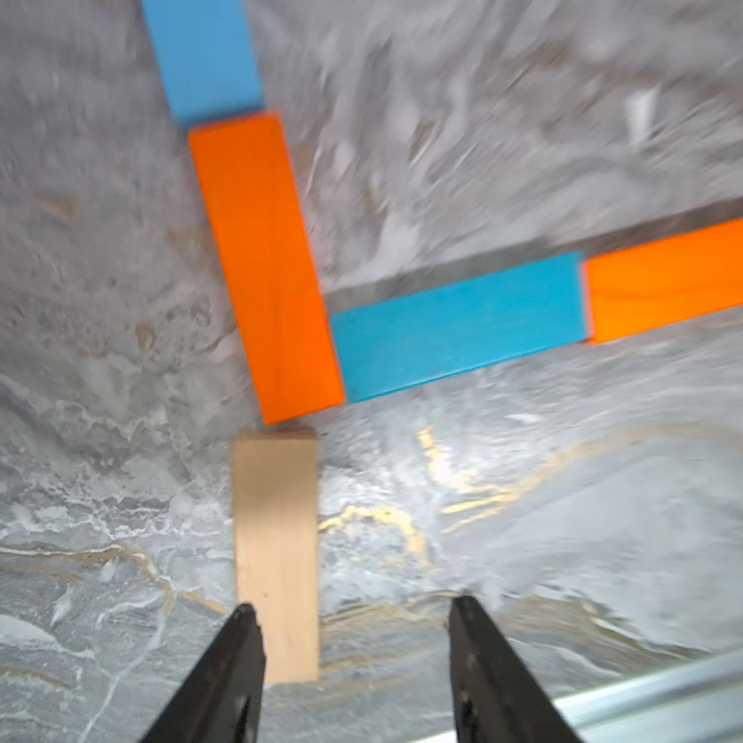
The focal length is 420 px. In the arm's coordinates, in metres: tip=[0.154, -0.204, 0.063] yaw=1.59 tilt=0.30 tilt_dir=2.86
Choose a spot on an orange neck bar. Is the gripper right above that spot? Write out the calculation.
Orange neck bar: at (268, 271)
Going straight down, the gripper lands at: (340, 487)
Gap right in the image: about -0.024 m
Gap up in the image: about 0.074 m
Image right, in the arm's axes = (cos(yaw), sin(yaw)) = (cos(1.59), sin(1.59)) = (-0.019, 1.000)
Image up, in the arm's axes = (-sin(yaw), cos(yaw)) = (-1.000, -0.019)
Move = gap right * image right + gap up * image up = -0.024 * (-0.019, 1.000) + 0.074 * (-1.000, -0.019) = (-0.074, -0.025) m
New position = tip + move = (0.154, -0.204) + (-0.074, -0.025) = (0.080, -0.229) m
Length of the move = sqrt((-0.074)^2 + (-0.025)^2) = 0.078 m
Lined up (within 0.02 m)? 0.078 >= 0.02, so no
